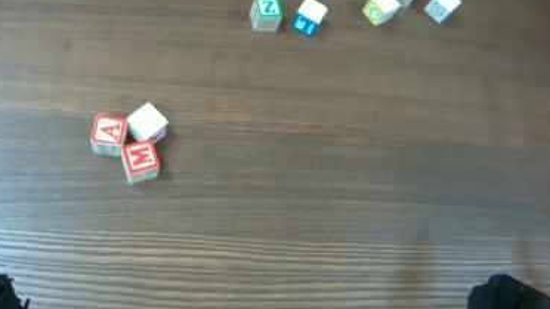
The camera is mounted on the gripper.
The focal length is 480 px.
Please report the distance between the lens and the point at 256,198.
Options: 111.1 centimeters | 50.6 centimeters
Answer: 50.6 centimeters
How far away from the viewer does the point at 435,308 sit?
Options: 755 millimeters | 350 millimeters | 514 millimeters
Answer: 514 millimeters
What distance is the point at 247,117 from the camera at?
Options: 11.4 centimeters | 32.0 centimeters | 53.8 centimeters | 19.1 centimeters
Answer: 53.8 centimeters
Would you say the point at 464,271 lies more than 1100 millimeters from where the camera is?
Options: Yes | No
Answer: No
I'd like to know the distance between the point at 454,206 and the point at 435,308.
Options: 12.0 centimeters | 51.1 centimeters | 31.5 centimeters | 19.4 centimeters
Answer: 12.0 centimeters
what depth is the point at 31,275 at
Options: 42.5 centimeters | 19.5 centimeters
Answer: 42.5 centimeters
